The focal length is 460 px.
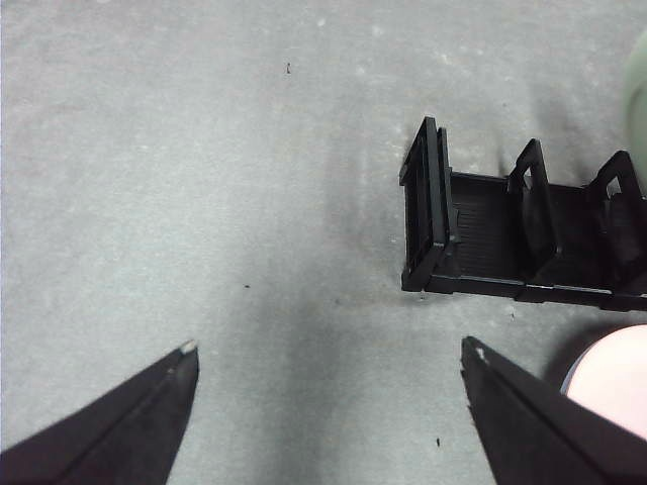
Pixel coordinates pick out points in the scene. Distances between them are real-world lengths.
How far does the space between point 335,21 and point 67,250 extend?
376 millimetres

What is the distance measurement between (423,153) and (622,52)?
0.39 meters

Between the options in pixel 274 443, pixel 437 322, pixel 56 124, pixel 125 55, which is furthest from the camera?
pixel 125 55

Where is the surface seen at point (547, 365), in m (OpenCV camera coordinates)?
(0.171, 0.097, 0.364)

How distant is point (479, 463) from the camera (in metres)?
0.32

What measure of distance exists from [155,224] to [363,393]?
21.5 centimetres

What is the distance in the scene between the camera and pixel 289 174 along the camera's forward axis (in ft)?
1.38

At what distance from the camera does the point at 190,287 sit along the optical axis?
358 mm

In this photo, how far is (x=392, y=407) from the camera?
334 millimetres

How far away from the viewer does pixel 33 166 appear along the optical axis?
392 mm

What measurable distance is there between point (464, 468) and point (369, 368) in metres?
0.09

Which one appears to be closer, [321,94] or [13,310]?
[13,310]

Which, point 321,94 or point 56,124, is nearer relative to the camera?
point 56,124

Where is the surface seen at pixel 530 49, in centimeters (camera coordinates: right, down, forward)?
(23.8, -23.2, 55.1)

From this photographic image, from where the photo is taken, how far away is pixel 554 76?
0.53 metres

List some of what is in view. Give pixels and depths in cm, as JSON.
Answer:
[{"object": "pink plate", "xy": [611, 378], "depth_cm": 35.7}]

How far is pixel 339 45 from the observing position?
513 mm

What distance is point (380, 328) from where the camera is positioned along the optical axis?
361 mm
